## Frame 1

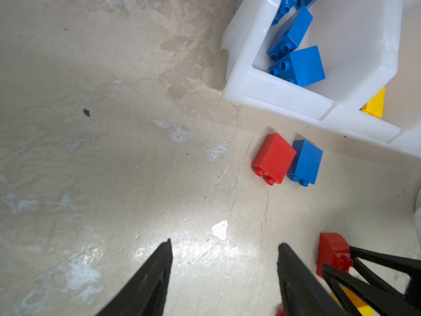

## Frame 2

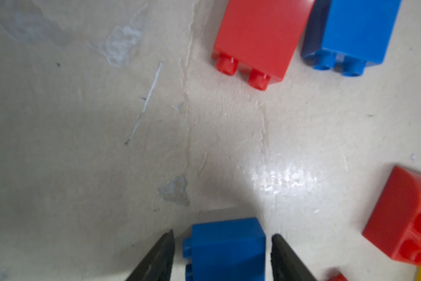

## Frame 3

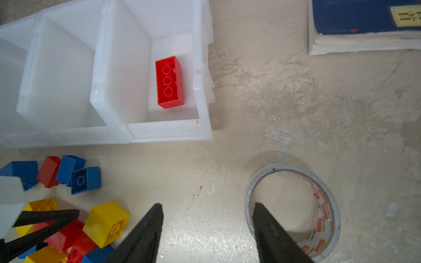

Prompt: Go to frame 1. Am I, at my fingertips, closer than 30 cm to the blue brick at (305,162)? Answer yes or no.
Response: yes

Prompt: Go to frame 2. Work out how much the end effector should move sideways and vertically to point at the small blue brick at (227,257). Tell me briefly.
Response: Translate 0.3 cm right and 0.1 cm down.

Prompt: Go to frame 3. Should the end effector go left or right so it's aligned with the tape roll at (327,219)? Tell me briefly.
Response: Going by the photo, right.

